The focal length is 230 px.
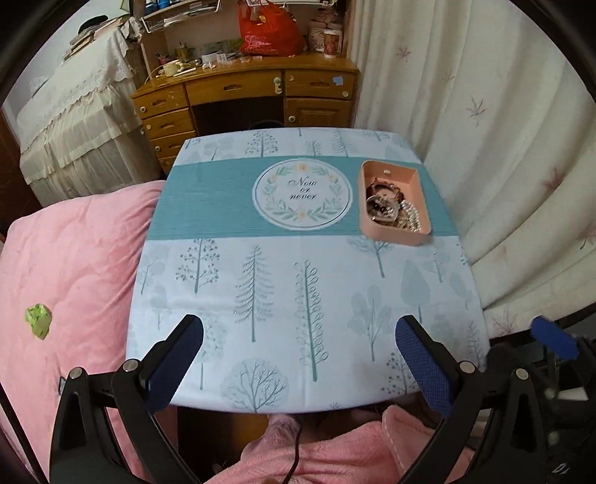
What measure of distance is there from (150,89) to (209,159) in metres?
0.846

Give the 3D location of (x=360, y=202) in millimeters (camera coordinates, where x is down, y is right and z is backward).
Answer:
(-98, 124, -432)

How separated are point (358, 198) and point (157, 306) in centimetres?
44.0

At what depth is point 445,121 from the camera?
0.383 meters

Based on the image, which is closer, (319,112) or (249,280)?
(249,280)

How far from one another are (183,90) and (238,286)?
43.13 inches

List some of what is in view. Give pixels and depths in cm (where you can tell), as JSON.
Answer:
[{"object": "pink tray", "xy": [391, 203], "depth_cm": 40.4}, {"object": "desk", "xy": [242, 89], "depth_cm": 88.3}, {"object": "pink blanket", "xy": [75, 268]}, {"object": "matt printed cloth", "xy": [298, 290], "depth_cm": 35.9}, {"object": "curtain", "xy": [484, 130]}, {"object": "pink box", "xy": [393, 227], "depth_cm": 36.9}]

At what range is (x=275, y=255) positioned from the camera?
0.389 m

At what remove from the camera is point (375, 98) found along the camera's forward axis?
0.673 metres

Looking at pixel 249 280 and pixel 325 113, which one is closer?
pixel 249 280

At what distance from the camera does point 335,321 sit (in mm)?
336

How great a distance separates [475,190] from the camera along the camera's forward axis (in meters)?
0.363

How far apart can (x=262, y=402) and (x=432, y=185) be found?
0.587 metres

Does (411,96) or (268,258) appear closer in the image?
(268,258)

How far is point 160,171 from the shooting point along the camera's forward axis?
1.309 meters

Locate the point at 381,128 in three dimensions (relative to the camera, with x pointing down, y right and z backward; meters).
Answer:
(-0.480, 0.328, -0.751)

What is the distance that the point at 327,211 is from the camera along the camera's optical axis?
0.437 meters

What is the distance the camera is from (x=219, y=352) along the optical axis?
310 mm
